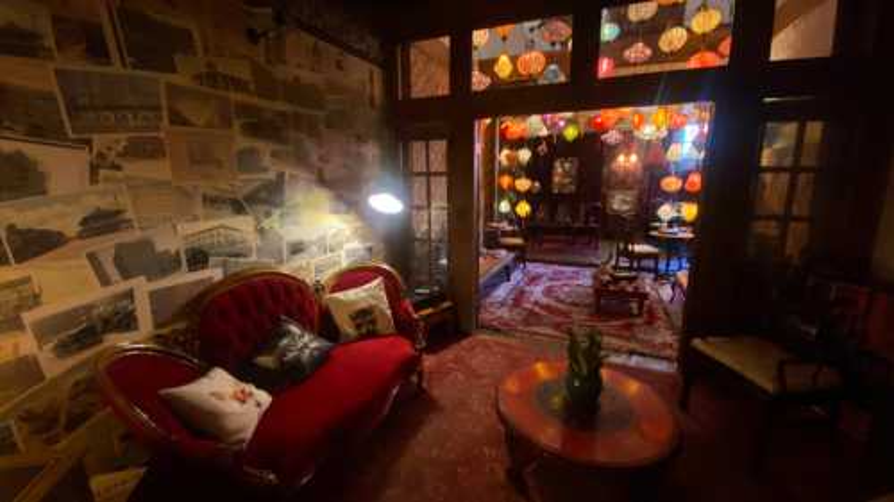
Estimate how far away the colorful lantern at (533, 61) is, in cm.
372.1
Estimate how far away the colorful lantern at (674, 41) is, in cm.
356.4
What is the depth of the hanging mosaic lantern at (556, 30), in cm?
308.2
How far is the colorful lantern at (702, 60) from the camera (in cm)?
292.0
